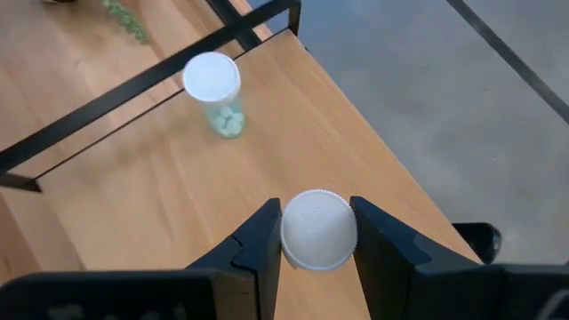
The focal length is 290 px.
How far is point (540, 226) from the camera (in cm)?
119.0
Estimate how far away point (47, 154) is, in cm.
32.8
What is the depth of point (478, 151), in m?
1.26
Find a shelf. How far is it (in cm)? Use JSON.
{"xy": [266, 160], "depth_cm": 19.0}
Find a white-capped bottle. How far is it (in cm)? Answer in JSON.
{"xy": [319, 228], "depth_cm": 9.3}
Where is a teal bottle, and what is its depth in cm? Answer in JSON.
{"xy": [214, 96], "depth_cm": 13.2}
